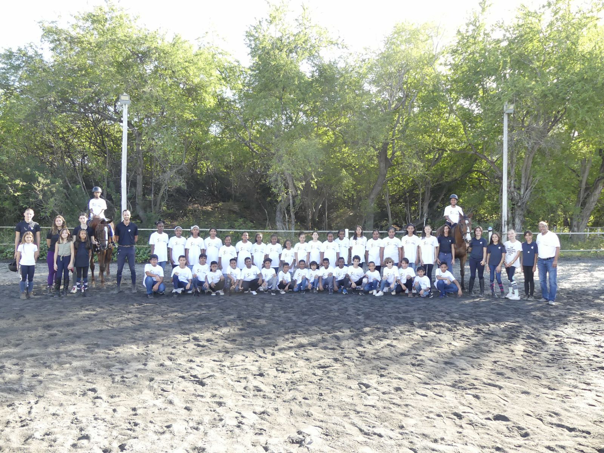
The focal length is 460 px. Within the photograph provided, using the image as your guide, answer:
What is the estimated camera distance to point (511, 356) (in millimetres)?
5797

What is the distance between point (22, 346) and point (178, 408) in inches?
123

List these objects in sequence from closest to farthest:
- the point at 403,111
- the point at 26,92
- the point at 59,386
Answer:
the point at 59,386, the point at 26,92, the point at 403,111

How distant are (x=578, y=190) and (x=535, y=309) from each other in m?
20.1

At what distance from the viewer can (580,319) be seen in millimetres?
8062

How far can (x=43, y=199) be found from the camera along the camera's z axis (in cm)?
2145

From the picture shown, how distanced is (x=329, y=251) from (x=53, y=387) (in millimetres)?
7744

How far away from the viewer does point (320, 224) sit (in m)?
28.2

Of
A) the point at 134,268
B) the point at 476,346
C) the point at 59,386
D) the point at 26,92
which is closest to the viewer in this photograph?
the point at 59,386

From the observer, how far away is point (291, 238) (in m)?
18.2

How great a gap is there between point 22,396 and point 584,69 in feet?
69.9

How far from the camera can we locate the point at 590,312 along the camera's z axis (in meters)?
8.62

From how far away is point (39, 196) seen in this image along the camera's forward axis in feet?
67.1

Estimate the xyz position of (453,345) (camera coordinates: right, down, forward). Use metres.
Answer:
(2.06, 1.63, 6.29)

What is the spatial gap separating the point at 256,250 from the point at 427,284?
163 inches

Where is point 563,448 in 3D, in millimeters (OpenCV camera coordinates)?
(1966, 1671, 3465)

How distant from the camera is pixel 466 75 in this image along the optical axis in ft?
69.9

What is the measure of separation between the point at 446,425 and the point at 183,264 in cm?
760

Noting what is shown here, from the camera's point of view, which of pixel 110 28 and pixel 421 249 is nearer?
pixel 421 249

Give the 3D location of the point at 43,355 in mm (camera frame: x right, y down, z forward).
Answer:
(-3149, 1564, 5605)

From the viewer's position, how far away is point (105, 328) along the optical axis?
22.9 feet

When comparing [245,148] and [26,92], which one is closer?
[26,92]
